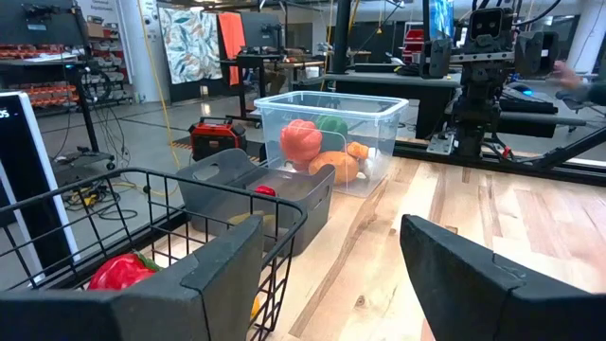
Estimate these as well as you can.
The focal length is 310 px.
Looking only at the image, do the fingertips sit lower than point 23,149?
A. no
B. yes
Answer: B
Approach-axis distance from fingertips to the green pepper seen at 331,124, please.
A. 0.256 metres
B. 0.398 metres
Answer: B
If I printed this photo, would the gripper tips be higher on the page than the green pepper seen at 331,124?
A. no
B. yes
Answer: A
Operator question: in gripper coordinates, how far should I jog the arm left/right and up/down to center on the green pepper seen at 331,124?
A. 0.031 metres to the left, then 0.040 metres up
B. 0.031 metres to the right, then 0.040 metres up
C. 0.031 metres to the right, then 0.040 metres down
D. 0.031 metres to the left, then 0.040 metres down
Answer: C
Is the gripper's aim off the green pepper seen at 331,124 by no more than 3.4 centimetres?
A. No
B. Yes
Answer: A
